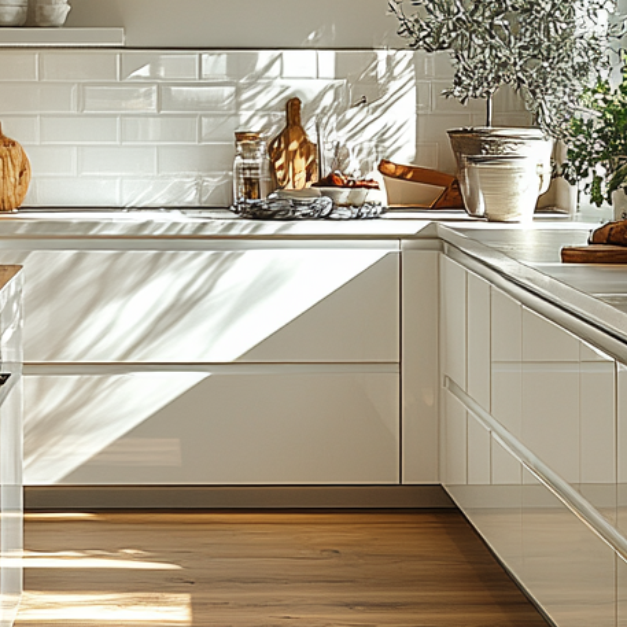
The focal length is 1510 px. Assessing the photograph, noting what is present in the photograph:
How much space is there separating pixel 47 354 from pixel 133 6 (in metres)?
1.35

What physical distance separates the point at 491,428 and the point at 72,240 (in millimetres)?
1463

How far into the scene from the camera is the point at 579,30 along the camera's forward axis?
472cm

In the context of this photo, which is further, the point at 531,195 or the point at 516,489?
the point at 531,195

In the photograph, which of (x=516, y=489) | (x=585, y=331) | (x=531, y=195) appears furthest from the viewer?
(x=531, y=195)

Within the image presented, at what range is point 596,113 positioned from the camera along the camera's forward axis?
470 cm

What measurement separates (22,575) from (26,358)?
2.82 ft

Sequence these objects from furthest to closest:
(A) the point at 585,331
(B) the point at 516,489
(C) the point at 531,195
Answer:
(C) the point at 531,195 → (B) the point at 516,489 → (A) the point at 585,331

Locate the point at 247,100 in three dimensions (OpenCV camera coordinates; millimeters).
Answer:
(-227, -732, 5175)

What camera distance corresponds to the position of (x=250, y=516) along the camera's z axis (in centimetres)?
461

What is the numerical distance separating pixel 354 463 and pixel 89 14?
71.5 inches

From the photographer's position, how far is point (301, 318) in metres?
4.54

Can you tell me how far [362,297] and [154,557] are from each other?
98 cm

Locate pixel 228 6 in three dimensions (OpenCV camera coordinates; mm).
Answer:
(-294, -1061, 5163)

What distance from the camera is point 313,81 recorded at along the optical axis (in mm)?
5182

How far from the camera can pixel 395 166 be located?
5.02 m

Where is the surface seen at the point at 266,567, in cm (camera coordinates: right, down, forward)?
(-12, 67, 412)

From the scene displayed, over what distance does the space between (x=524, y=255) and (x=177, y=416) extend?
140cm

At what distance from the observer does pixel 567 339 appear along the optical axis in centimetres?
299

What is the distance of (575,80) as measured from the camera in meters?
4.52

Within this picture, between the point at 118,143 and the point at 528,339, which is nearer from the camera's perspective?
the point at 528,339

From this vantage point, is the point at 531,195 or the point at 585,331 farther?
the point at 531,195

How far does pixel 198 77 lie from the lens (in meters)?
5.16
